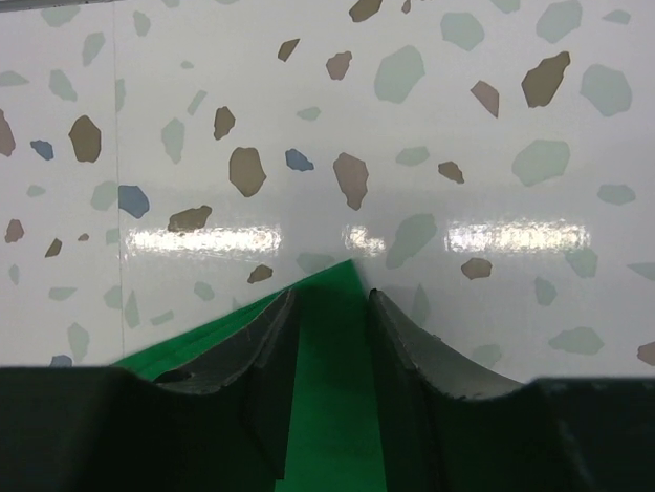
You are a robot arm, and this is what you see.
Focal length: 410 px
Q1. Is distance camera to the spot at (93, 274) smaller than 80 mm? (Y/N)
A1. N

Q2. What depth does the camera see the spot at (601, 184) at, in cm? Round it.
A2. 14 cm

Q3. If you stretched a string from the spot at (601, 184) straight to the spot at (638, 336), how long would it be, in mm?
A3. 54 mm

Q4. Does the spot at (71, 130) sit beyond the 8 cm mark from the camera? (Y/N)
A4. Y

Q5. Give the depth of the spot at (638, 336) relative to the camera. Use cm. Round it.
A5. 14 cm

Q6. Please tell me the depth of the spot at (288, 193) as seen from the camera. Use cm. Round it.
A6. 15 cm

